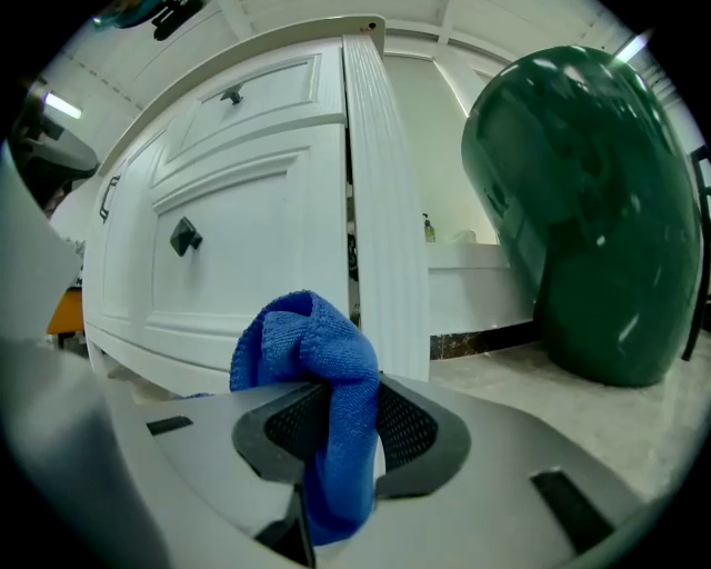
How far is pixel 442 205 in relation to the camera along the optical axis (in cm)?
77.5

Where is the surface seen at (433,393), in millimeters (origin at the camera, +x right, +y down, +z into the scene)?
(38, 49, 70)

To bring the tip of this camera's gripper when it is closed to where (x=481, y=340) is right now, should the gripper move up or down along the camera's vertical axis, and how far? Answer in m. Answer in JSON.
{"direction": "down", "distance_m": 0.141}

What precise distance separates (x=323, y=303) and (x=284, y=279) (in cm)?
5.0

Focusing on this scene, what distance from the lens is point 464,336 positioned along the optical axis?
57.3 cm

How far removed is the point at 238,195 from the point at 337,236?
10.6cm

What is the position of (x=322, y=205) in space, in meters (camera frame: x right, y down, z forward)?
(-0.025, -0.066, 0.117)

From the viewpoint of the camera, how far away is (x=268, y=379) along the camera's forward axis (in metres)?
0.09

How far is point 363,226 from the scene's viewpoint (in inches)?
4.55

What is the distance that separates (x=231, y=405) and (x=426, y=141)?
128.6 cm

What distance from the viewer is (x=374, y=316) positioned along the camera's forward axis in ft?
0.38

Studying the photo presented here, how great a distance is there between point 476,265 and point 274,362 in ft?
2.39

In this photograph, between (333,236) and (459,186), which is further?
(459,186)

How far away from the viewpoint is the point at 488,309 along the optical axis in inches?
22.58

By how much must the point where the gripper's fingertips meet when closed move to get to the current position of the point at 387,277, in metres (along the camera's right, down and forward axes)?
(0.029, -0.063, 0.009)

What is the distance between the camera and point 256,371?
3.55 inches

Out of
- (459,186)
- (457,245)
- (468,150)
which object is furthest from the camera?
(459,186)

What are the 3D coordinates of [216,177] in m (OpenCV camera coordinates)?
(-0.138, -0.114, 0.119)

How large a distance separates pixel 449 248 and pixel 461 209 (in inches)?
16.02

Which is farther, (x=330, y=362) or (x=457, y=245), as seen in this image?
(x=457, y=245)

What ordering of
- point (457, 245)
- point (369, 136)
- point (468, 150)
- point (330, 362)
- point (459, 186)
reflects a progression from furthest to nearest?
point (459, 186)
point (457, 245)
point (468, 150)
point (369, 136)
point (330, 362)

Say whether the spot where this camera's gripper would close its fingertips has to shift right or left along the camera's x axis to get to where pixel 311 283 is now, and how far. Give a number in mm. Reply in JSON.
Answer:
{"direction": "left", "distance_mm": 24}

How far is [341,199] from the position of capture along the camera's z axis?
117mm

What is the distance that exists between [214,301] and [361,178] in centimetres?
16.4

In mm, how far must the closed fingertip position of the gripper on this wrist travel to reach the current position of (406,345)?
47

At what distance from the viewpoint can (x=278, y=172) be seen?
121 millimetres

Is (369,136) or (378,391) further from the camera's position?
(369,136)
